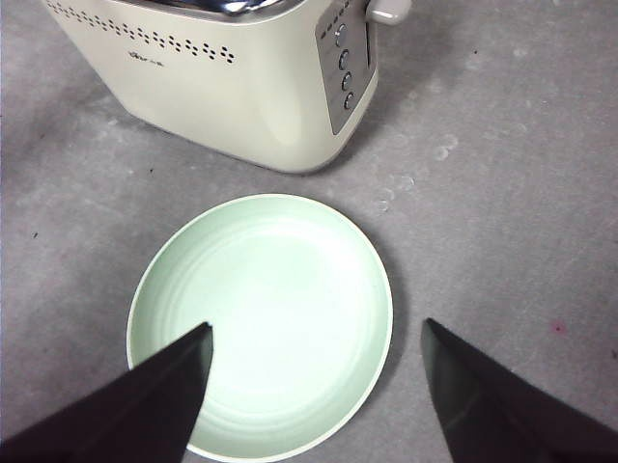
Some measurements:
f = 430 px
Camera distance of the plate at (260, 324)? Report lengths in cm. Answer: Roughly 34.2 centimetres.
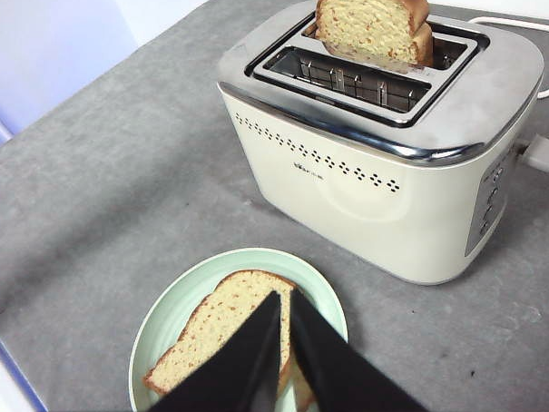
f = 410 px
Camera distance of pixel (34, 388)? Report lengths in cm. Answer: Roughly 41.8 centimetres.
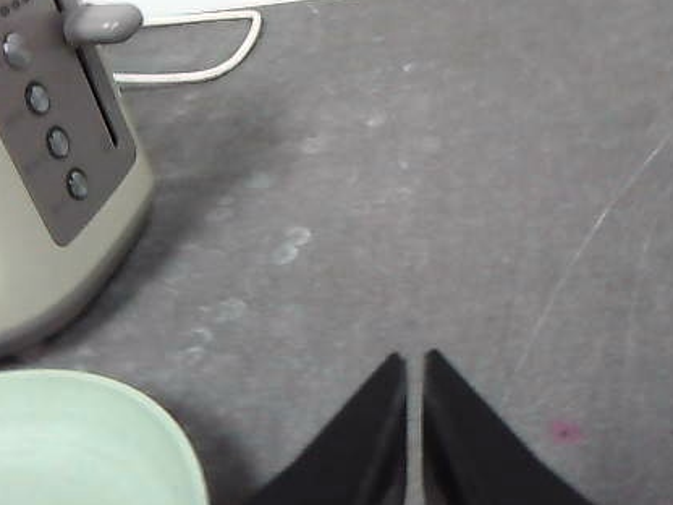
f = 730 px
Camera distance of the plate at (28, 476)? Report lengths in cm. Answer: Roughly 29.3 centimetres.
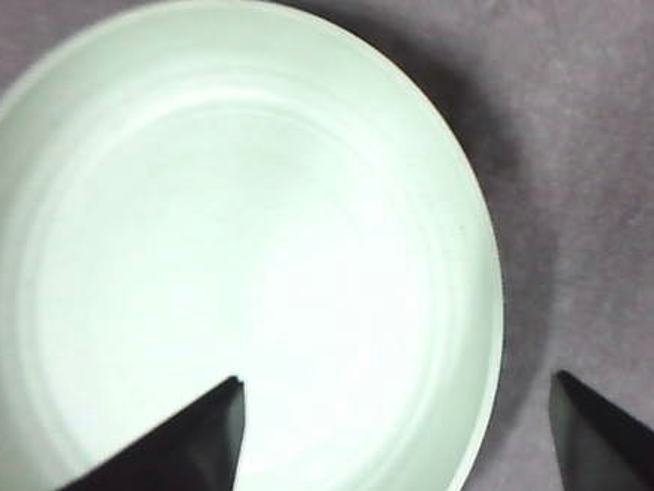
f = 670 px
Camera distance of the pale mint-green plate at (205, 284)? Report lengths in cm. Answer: Roughly 24.1 centimetres.
